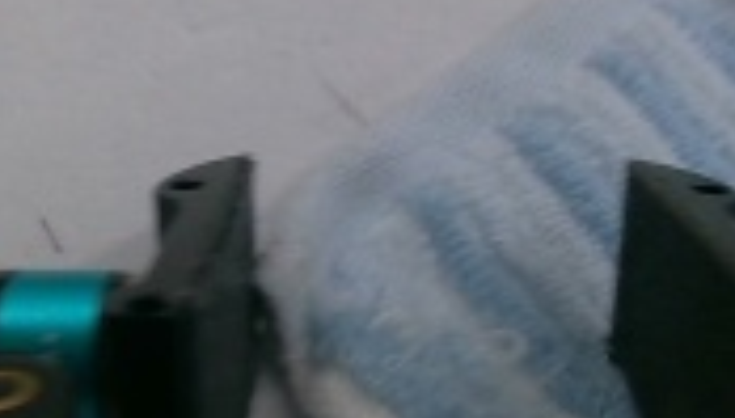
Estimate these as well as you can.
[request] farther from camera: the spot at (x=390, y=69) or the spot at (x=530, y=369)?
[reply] The spot at (x=390, y=69) is more distant.
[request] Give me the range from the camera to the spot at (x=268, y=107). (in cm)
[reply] The spot at (x=268, y=107) sits about 12.7 centimeters away.
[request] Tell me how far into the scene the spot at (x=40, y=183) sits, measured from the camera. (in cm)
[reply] Roughly 11.6 centimeters from the viewpoint.
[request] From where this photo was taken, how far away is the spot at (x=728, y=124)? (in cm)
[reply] Somewhere near 12.3 centimeters.
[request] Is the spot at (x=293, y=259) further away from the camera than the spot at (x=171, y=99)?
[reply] No.
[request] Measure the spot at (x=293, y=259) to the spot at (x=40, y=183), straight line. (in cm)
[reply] 4.1 centimeters or so.
